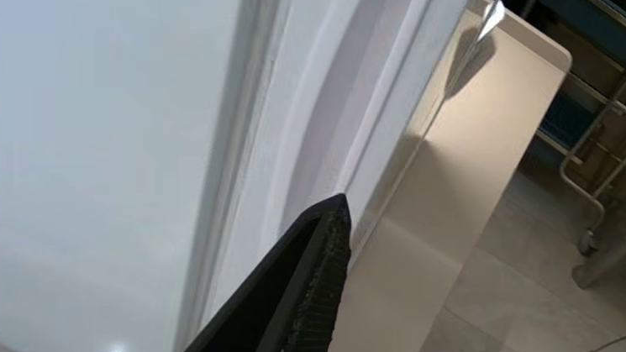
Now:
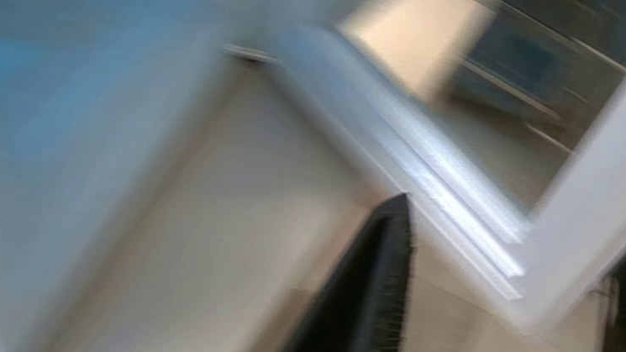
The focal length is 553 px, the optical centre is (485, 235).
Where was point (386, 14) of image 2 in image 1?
[476, 76]
